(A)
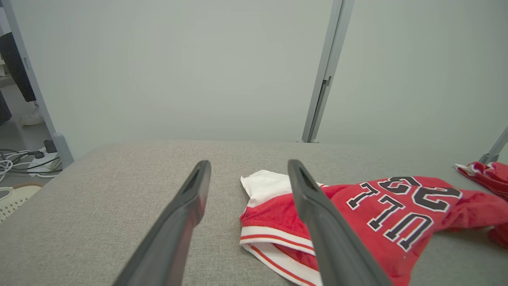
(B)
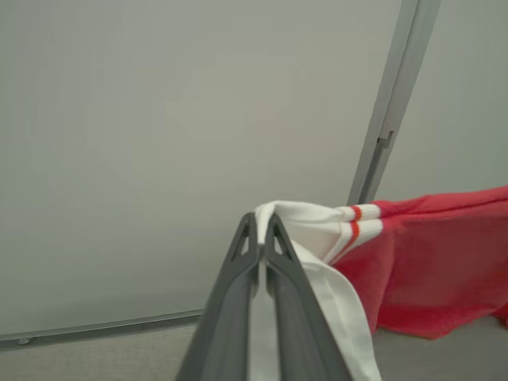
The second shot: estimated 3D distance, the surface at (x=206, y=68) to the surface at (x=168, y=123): 0.079 metres.
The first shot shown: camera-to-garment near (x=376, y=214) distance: 0.231 metres.
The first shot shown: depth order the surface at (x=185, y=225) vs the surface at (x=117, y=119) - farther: The surface at (x=117, y=119).
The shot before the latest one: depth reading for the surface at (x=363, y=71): 0.720 metres.
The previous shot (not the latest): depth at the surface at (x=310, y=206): 0.075 metres.
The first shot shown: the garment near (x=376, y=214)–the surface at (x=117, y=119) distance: 0.843 metres.
